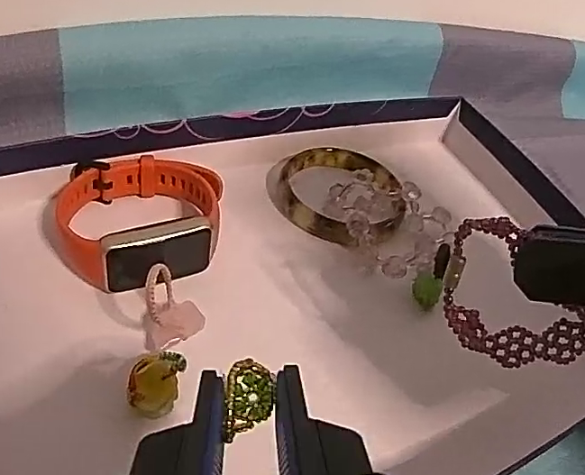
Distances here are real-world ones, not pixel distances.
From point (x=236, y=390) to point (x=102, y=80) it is 8 in.
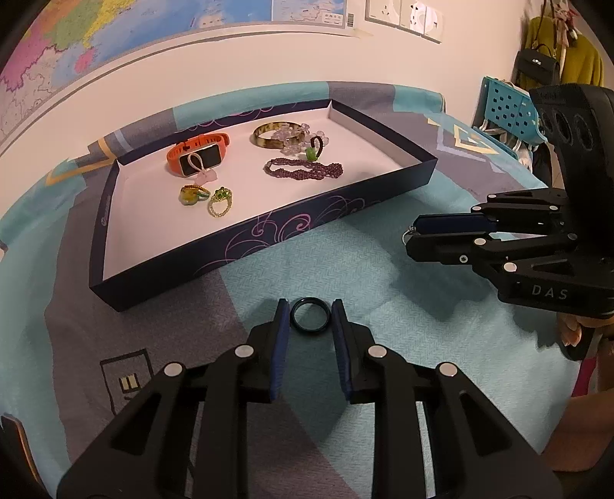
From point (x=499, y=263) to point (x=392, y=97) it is 18 in.
